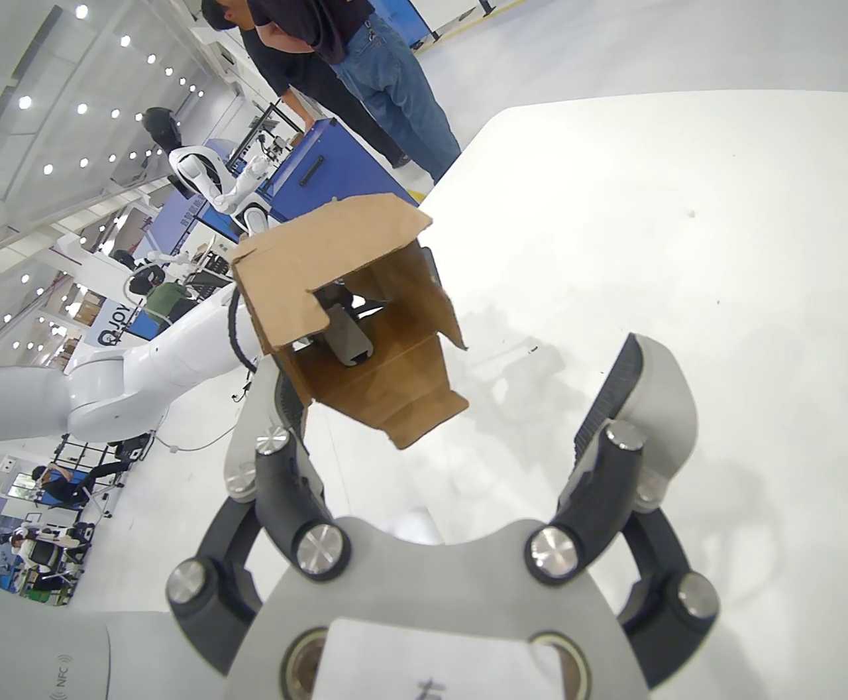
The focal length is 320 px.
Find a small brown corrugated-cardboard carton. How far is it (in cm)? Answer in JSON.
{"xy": [363, 241], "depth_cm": 13.5}
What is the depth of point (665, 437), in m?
0.074
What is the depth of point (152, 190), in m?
4.891
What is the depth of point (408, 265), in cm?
17.3
